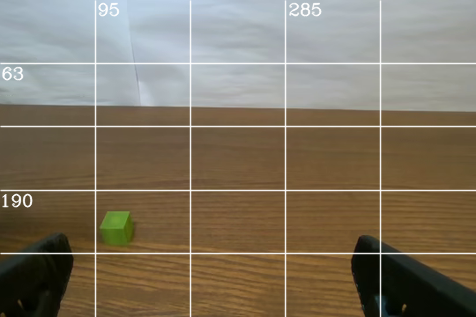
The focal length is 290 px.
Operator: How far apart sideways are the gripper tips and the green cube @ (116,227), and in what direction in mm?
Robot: 102 mm to the left
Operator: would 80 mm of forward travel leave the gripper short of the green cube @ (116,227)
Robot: yes
